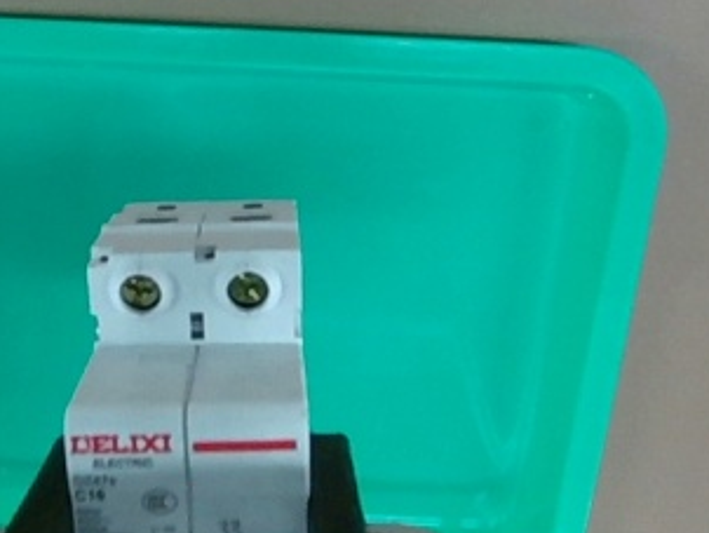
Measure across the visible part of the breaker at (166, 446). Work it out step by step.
True size ≈ 3.8 cm
Opposite edges: (66, 452), (308, 439)
Size in the image = √((308 − 66)² + (452 − 439)²) = 242 px
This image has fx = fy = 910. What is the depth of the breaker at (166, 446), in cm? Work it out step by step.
Distance from the camera = focal length × true size / size in the image = 910 × 3.8 / 242 = 14.3 cm
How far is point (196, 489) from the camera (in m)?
0.140
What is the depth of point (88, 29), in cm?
33.9
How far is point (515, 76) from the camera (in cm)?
33.9
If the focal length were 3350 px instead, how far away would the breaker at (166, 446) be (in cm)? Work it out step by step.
Distance from the camera = focal length × true size / size in the image = 3350 × 3.8 / 242 = 52.6 cm
